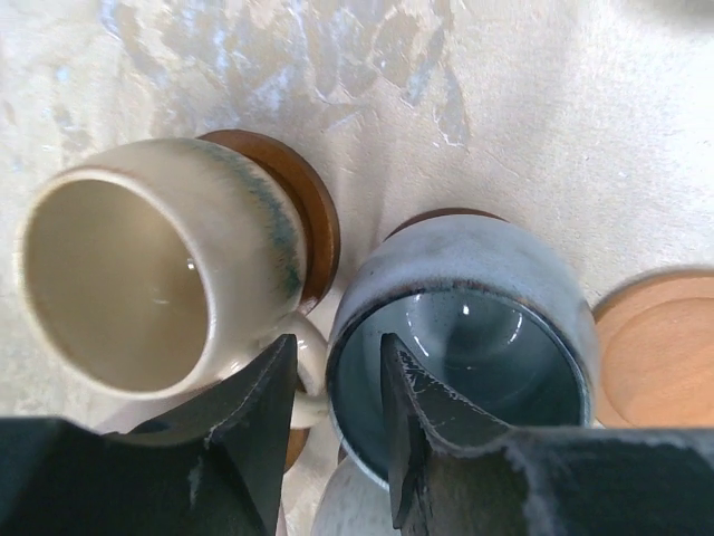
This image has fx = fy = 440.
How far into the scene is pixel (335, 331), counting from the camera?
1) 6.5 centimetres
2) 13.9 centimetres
2) 13.9 centimetres

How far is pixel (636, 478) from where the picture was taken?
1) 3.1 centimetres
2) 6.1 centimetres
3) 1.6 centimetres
1) 3.1 centimetres

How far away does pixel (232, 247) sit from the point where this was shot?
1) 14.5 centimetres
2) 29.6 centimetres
1) 14.5 centimetres

